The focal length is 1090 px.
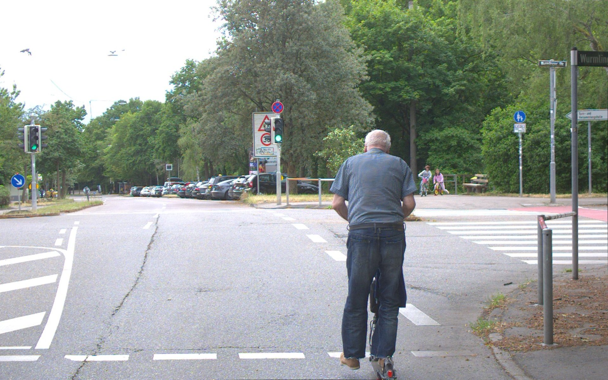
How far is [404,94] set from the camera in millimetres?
54941

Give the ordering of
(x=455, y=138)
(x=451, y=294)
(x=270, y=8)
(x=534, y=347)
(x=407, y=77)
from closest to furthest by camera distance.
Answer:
(x=534, y=347) → (x=451, y=294) → (x=270, y=8) → (x=455, y=138) → (x=407, y=77)

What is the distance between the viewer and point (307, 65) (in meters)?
45.6

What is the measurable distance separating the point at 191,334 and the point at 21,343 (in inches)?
59.4

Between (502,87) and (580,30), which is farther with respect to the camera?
(502,87)

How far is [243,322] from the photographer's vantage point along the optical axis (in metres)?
10.7

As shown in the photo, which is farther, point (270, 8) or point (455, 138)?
point (455, 138)

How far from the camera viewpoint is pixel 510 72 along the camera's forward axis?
58.1m

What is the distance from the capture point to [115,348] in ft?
29.9

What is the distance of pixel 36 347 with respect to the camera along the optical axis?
9.21 meters

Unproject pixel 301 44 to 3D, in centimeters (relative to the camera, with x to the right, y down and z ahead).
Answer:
(-2, -586, 4531)

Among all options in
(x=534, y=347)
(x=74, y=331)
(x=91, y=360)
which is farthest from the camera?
(x=74, y=331)

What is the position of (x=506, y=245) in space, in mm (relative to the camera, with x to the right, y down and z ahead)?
(3620, 1052, 19205)

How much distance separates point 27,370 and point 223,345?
1.79m

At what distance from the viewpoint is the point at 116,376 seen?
8.08 m

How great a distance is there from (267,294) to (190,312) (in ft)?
6.09

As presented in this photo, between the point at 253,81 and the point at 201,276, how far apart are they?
107 feet

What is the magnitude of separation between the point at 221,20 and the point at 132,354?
4072 centimetres

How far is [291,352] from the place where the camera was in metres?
9.05

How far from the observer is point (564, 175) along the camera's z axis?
126ft

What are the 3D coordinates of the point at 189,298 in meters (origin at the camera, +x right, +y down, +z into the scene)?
(-1.29, 1.28, 12.42)

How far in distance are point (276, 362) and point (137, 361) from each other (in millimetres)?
1097

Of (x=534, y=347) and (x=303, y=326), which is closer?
(x=534, y=347)
